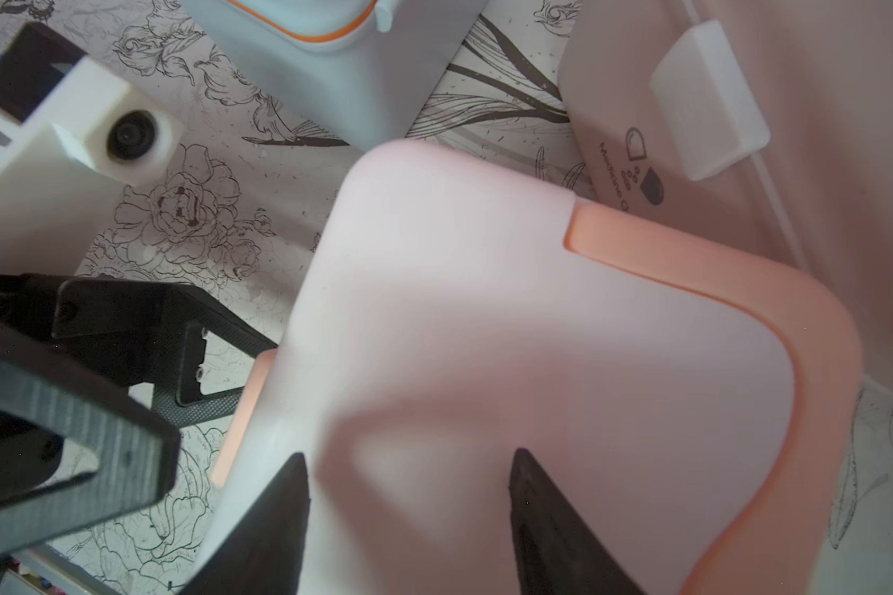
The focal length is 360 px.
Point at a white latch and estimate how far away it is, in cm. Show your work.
Location: (713, 117)
Edge pixels: (677, 40), (732, 164)
Size in the image = sqrt((732 - 677)^2 + (164 - 40)^2) = 136 px
Real size ≈ 4.6 cm
Depth = focal length * real size / size in the image = 360 * 4.6 / 136 = 12.2 cm
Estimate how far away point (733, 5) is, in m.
0.117
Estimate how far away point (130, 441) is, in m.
0.077
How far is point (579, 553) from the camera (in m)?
0.063
